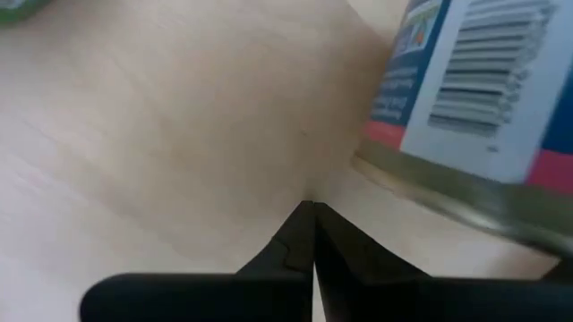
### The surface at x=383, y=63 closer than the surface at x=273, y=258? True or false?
false

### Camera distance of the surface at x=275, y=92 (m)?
~0.096 meters

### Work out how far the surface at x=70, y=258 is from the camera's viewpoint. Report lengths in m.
~0.105 meters

